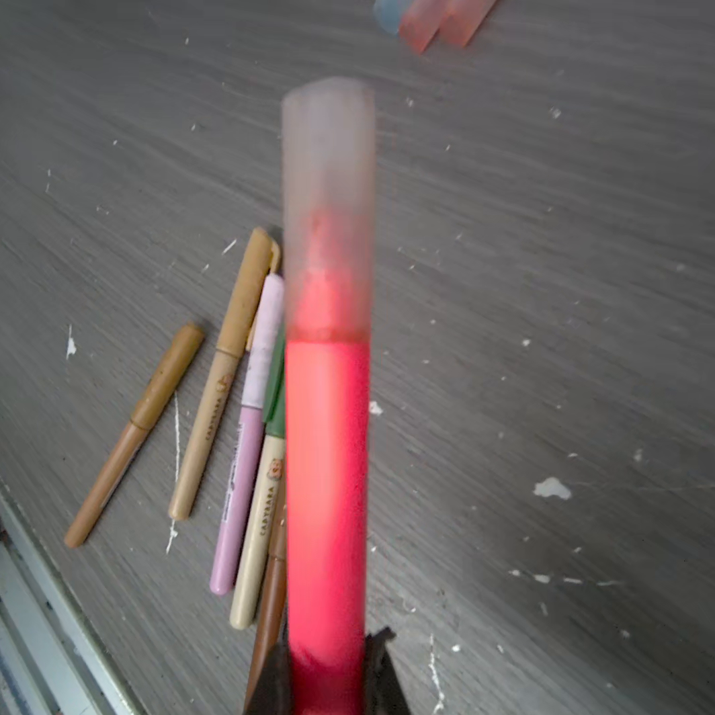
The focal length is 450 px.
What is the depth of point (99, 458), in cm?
26.0
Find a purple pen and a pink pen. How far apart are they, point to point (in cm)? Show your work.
Purple pen: pixel (271, 298), depth ≈ 20.3 cm
Pink pen: pixel (329, 113), depth ≈ 7.0 cm
Gap across the image ≈ 2.6 cm
Depth gap = 20.3 − 7.0 = 13.3 cm
Total distance = √(gap across the image² + depth gap²) = √(2.6² + 13.3²) = 13.6 cm
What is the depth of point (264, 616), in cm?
18.6
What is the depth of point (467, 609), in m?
0.162
